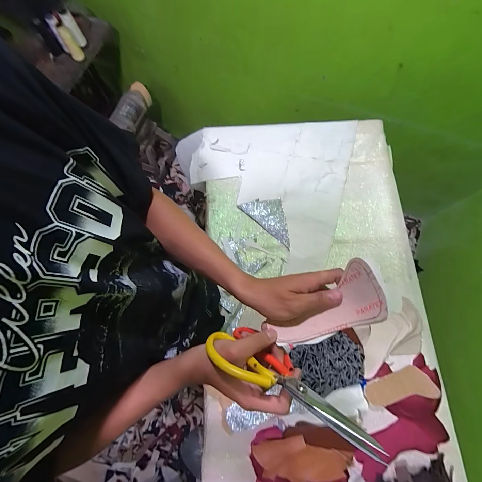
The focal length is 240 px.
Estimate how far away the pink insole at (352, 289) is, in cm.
30.4
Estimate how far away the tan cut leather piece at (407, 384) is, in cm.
59.7
